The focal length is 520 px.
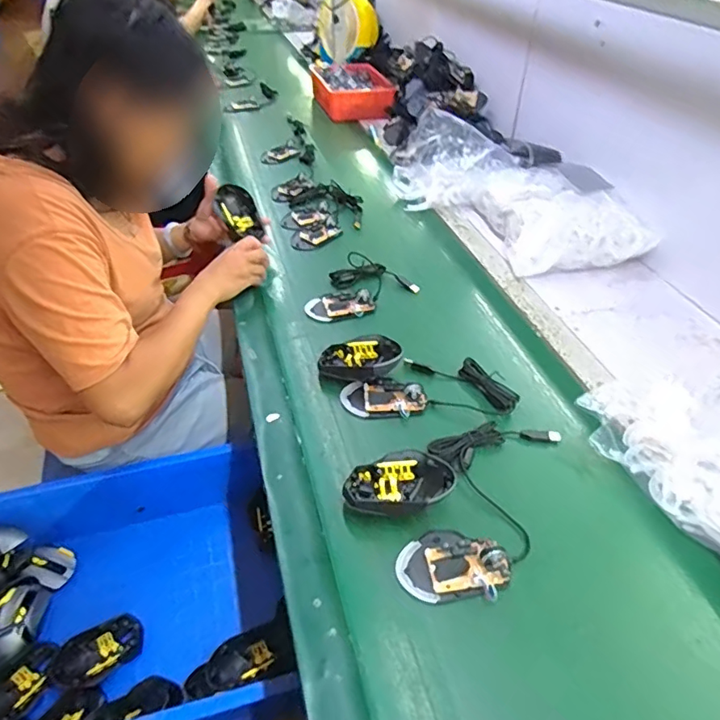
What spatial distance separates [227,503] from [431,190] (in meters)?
0.743

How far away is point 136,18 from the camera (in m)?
0.629

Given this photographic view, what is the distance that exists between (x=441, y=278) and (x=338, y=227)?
0.243 meters

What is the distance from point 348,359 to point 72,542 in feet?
1.989

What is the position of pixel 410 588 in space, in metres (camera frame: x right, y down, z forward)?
(0.050, 0.225, 0.516)

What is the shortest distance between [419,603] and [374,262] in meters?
0.571

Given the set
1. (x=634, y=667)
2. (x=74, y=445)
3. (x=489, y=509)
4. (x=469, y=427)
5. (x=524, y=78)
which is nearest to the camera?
(x=634, y=667)

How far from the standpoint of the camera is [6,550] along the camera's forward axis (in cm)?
80.7

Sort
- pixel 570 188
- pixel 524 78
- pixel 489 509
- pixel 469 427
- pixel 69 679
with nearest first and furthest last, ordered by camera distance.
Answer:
pixel 489 509 → pixel 469 427 → pixel 69 679 → pixel 570 188 → pixel 524 78

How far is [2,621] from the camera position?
0.756 meters

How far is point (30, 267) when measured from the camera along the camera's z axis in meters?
0.626

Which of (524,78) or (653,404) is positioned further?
(524,78)

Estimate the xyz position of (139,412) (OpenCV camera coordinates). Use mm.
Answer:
(-289, 68, 686)

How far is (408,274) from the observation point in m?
0.916

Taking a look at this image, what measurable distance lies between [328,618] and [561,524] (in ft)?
0.889

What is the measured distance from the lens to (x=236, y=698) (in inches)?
24.65

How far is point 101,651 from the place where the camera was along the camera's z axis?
0.763 metres

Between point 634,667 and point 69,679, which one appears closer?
point 634,667

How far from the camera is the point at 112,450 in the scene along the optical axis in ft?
2.851

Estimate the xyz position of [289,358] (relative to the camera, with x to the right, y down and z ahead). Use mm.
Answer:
(-103, -2, 762)

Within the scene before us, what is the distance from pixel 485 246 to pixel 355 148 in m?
0.586

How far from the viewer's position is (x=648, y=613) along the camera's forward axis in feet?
1.651

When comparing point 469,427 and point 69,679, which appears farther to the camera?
point 69,679
